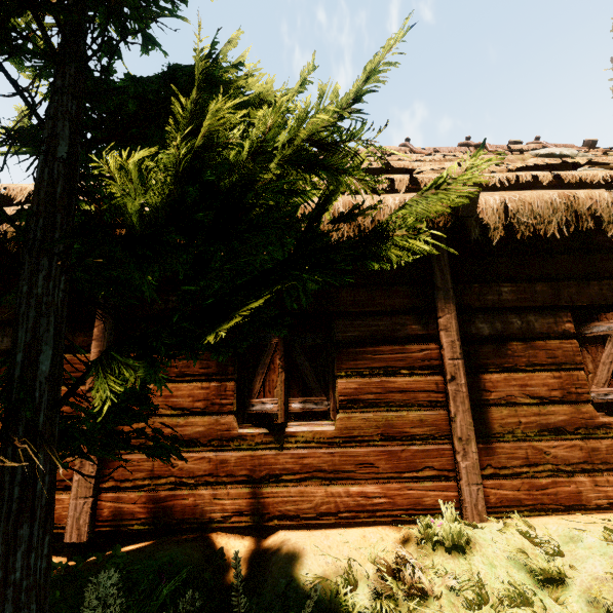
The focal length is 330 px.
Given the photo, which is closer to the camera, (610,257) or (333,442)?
(333,442)

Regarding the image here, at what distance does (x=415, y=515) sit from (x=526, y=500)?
3.86ft

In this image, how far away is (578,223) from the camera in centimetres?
423

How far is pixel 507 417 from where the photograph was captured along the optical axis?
3566 mm

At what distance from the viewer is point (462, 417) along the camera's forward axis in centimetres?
349

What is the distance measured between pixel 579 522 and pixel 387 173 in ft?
15.9

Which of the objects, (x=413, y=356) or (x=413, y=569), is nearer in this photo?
(x=413, y=569)

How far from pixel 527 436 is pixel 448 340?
1316 millimetres

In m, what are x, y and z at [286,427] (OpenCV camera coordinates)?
(-0.21, 1.35, 3.62)

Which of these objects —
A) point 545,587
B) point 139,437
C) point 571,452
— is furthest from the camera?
point 571,452

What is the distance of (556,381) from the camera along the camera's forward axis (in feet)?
12.0

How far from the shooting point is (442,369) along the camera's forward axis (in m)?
3.72

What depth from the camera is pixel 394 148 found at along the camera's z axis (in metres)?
8.75

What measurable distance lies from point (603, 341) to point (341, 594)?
3965 mm

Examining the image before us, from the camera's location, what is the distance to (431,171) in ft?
18.0

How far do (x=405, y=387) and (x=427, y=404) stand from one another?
0.30 m

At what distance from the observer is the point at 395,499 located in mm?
3351

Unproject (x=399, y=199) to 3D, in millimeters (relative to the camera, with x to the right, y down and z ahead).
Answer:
(1111, -1258, 3913)

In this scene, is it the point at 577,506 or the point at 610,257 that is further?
the point at 610,257

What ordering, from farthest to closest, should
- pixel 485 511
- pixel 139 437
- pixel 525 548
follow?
pixel 485 511
pixel 525 548
pixel 139 437

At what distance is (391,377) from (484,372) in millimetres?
1064

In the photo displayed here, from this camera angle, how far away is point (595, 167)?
5479 millimetres

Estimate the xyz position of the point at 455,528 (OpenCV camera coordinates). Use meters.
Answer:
(1.29, 1.92, 2.76)
